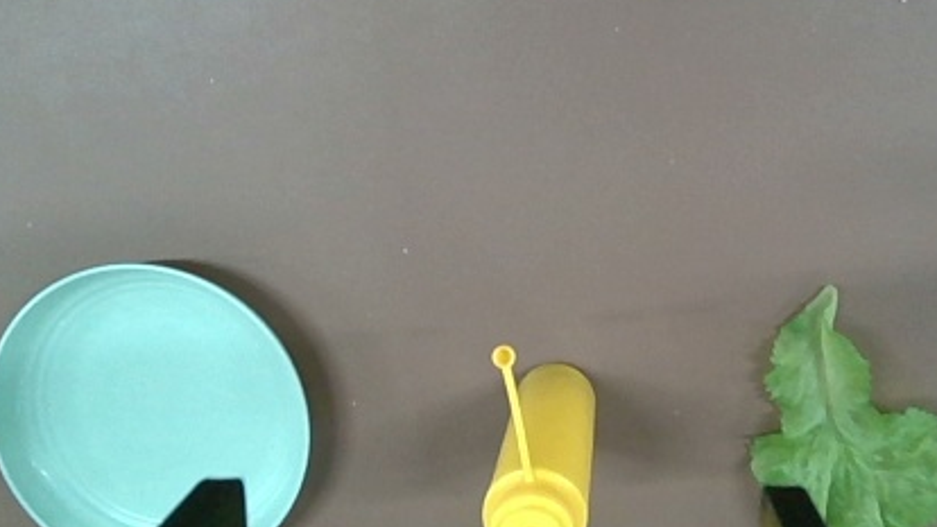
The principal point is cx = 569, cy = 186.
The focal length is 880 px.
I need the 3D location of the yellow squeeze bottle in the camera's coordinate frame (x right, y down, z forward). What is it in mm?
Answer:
(-15, 139, 382)
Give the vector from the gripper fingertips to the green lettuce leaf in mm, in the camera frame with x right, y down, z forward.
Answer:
(197, 111, 351)
